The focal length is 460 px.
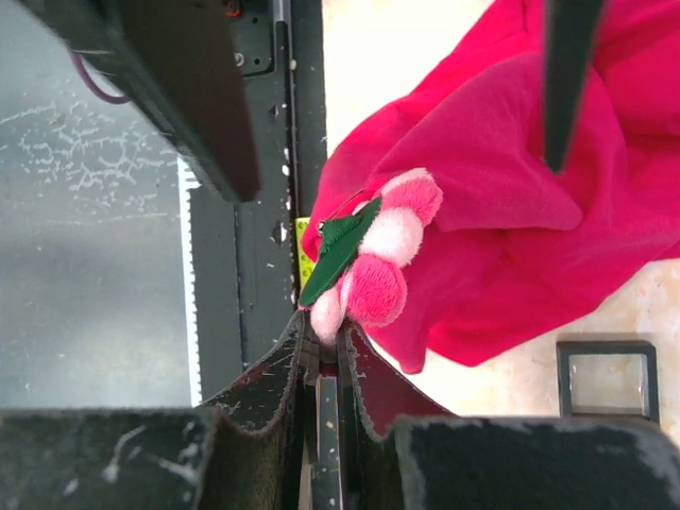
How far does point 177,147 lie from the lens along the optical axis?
0.388 feet

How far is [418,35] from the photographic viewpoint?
412 mm

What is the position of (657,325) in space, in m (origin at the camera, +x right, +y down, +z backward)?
(0.256, 0.057, -0.366)

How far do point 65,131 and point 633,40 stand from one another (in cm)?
57.4

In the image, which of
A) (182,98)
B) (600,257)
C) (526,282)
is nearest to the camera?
(182,98)

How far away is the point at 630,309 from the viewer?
14.64 inches

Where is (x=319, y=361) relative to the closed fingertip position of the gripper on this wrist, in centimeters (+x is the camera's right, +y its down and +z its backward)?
(-0.1, 0.4, 3.9)

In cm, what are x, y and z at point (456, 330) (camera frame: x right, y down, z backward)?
(10.0, 6.5, -39.5)

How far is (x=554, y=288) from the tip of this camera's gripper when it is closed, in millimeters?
283

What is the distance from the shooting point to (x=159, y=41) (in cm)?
10.3

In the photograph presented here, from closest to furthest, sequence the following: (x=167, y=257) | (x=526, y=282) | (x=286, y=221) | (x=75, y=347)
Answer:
(x=526, y=282)
(x=286, y=221)
(x=167, y=257)
(x=75, y=347)

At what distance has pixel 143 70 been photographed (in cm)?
10.0

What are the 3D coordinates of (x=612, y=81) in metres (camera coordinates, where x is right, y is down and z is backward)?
(0.199, -0.127, -0.333)

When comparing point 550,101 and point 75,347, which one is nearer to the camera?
point 550,101

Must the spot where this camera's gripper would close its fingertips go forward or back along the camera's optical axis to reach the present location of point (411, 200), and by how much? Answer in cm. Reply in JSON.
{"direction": "back", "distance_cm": 2.5}

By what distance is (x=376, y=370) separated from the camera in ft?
0.310

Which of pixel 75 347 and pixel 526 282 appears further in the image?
pixel 75 347

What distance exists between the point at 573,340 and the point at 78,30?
0.404 metres

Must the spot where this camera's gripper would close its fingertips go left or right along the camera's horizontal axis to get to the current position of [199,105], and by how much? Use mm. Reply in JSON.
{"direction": "left", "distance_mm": 31}

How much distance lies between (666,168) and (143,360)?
1.758 ft

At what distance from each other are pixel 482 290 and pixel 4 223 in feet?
1.922

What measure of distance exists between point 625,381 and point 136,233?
19.76 inches

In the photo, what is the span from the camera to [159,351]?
51.4 centimetres

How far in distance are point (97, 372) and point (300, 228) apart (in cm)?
31.2

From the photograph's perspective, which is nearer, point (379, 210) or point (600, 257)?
point (379, 210)

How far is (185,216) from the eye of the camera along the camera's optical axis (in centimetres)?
49.2

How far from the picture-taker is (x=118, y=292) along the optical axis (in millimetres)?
528
